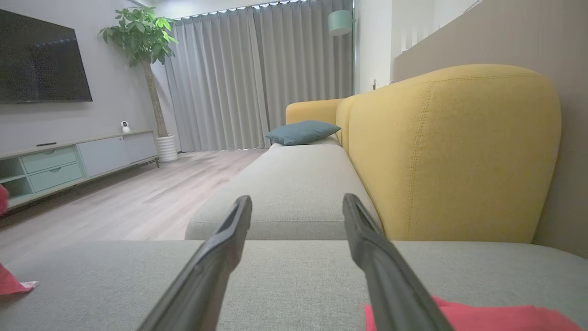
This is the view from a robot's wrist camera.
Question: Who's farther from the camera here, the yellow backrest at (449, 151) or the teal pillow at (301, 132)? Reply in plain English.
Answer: Seen from the camera, of the yellow backrest at (449, 151) and the teal pillow at (301, 132) the further one is the teal pillow.

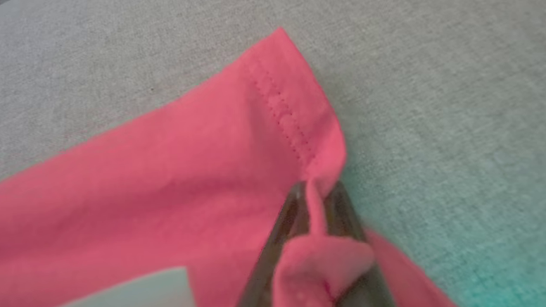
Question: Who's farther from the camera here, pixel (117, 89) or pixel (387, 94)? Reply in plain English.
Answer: Seen from the camera, of pixel (117, 89) and pixel (387, 94) the further one is pixel (117, 89).

